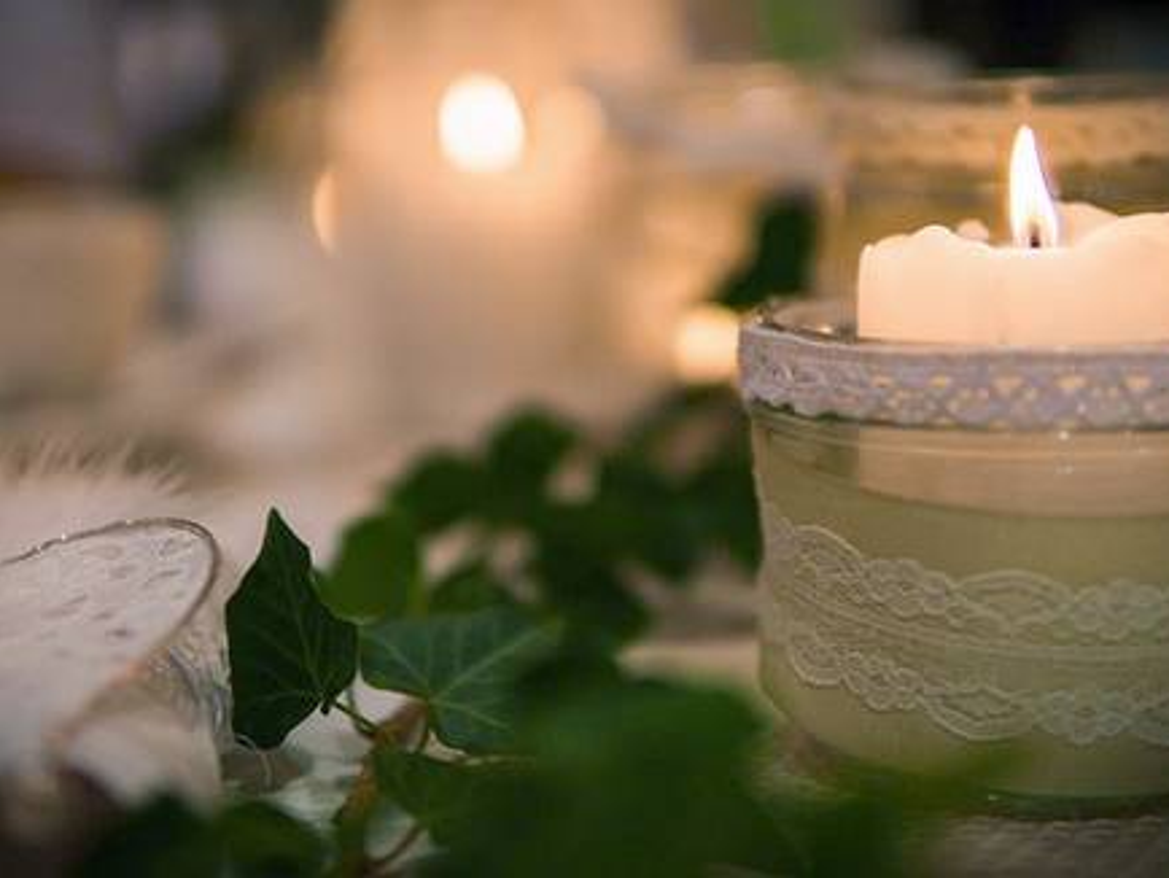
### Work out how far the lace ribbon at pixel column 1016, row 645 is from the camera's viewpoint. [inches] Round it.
I'd estimate 17 inches.

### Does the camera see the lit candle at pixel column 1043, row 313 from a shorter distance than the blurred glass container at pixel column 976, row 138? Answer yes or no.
Yes

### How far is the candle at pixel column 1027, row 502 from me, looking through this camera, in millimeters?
It's about 417 millimeters away.

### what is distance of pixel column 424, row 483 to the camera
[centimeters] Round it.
Roughly 61 centimeters from the viewpoint.

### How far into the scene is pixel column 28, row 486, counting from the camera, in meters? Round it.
0.46 meters or so.

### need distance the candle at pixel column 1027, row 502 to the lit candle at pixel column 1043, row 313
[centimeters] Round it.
3 centimeters

